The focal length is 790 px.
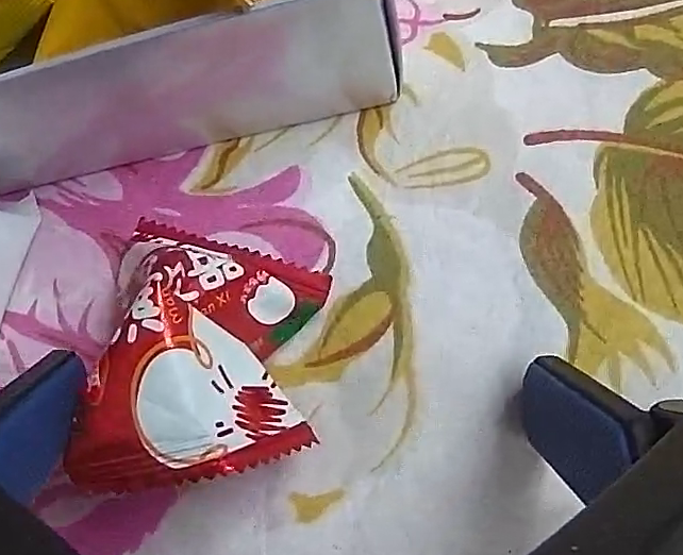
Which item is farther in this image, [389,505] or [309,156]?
[309,156]

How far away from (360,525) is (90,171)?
112mm

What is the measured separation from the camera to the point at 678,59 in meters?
0.183

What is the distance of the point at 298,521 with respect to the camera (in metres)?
0.162

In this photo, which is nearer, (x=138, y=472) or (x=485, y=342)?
(x=138, y=472)

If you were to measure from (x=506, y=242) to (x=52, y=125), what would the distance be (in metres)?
0.110

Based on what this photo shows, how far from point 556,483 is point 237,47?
11.4cm

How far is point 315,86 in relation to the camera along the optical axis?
0.181 m

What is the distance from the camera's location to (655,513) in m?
0.073

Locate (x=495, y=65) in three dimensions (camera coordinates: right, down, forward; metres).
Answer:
(0.039, -0.053, 0.192)

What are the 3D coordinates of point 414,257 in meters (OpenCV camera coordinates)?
(0.016, -0.004, 0.178)

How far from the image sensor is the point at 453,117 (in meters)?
0.188

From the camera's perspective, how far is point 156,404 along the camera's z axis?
136 millimetres

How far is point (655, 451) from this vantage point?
0.085 metres

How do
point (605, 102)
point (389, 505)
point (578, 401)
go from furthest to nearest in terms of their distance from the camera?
point (605, 102), point (389, 505), point (578, 401)

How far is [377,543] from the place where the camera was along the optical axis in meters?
0.158

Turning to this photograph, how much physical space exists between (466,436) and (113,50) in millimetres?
110

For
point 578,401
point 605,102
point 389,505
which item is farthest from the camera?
point 605,102

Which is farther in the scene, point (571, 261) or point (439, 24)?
point (439, 24)

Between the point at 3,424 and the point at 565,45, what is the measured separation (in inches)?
6.19

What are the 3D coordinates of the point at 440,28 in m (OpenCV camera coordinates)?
(0.026, -0.065, 0.199)

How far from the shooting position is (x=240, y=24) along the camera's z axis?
15.6 centimetres

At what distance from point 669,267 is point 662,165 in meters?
0.026
